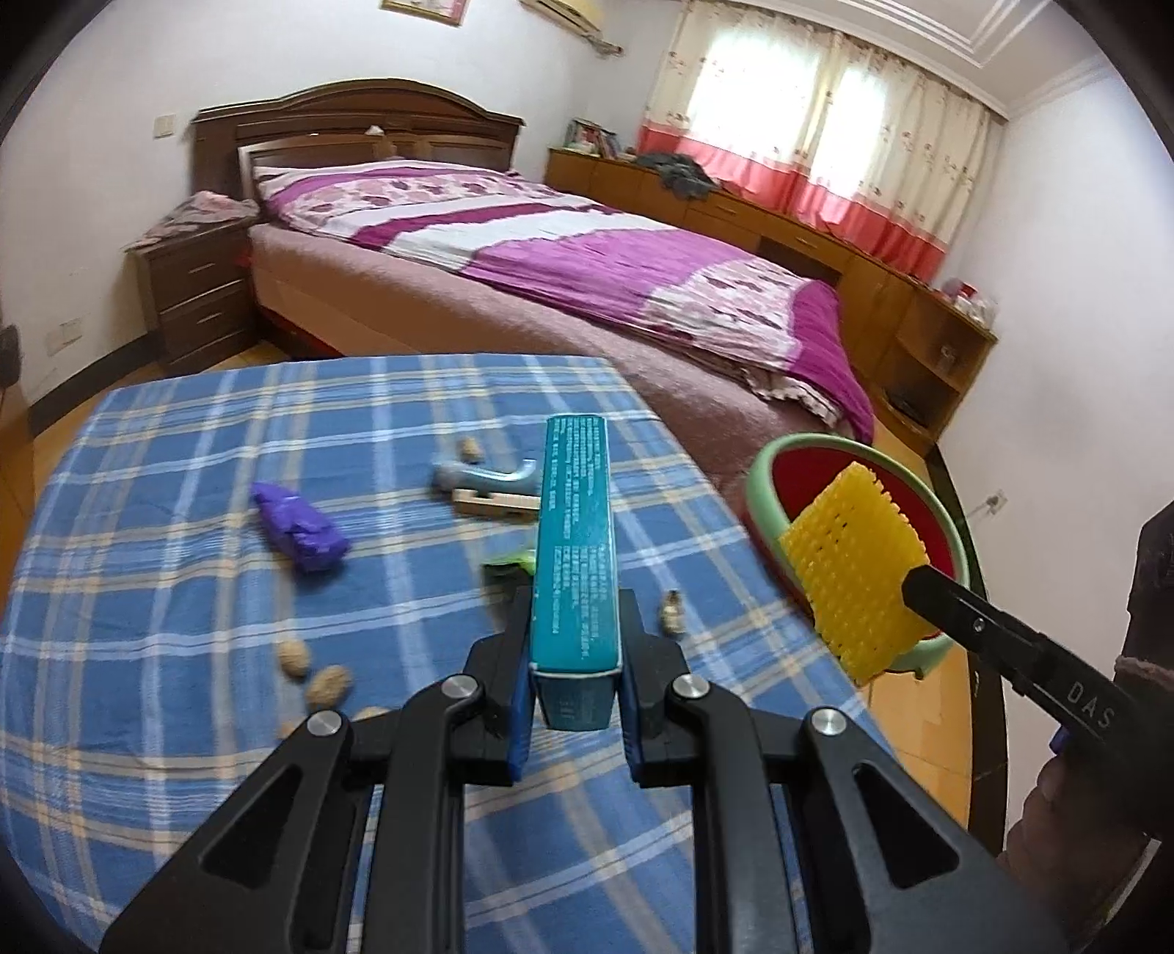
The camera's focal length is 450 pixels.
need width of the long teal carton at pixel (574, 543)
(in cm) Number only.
2.0
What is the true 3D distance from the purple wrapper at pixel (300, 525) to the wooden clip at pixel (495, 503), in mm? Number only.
120
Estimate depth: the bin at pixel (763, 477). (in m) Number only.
0.332
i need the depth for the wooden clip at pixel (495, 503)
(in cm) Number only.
27.7
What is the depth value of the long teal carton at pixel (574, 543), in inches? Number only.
4.5
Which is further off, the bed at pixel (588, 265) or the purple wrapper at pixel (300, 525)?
bed
